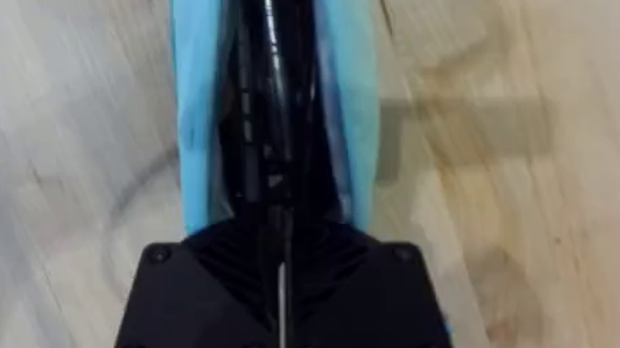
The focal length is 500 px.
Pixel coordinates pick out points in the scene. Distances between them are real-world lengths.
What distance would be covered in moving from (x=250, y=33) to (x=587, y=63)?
178 mm

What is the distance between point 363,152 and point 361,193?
17 millimetres

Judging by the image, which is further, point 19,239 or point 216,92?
point 19,239

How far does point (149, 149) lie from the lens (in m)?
0.269

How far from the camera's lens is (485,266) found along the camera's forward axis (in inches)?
11.16

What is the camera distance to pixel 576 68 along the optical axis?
0.267 meters

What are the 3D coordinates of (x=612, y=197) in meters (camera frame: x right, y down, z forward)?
(0.161, 0.012, 0.278)

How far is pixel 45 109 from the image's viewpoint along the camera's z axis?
10.44 inches

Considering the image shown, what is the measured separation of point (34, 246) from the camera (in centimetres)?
27.8

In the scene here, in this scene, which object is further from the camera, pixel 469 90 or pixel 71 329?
pixel 71 329

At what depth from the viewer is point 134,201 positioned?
0.274 metres

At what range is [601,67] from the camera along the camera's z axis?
10.50 inches

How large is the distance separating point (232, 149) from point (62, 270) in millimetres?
152

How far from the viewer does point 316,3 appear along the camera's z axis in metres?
0.210

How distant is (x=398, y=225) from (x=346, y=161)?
0.295 feet

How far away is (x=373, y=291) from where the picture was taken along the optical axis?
0.153 meters

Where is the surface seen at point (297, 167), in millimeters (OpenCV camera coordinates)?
(-5, -3, 203)

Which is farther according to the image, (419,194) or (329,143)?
(419,194)

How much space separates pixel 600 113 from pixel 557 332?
12.3 centimetres

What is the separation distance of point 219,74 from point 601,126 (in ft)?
0.668

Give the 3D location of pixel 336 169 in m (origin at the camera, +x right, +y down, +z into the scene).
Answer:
(0.011, -0.002, 0.203)

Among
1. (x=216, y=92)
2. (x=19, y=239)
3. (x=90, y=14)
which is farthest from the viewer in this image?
(x=19, y=239)

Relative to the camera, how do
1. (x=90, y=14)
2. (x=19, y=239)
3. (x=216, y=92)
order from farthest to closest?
(x=19, y=239) → (x=90, y=14) → (x=216, y=92)
